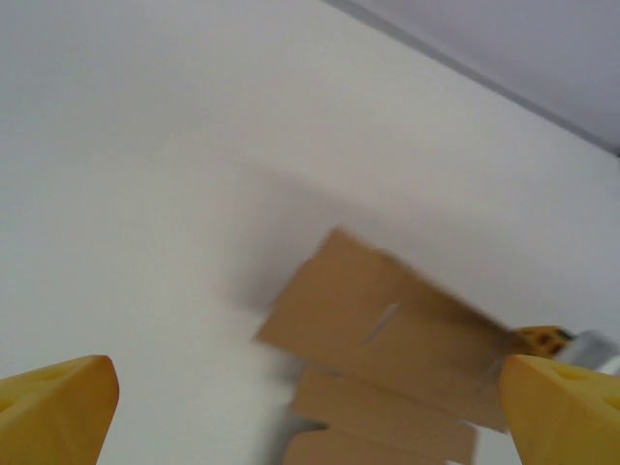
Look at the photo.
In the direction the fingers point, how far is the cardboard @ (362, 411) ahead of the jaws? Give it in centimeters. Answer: 14.0 cm
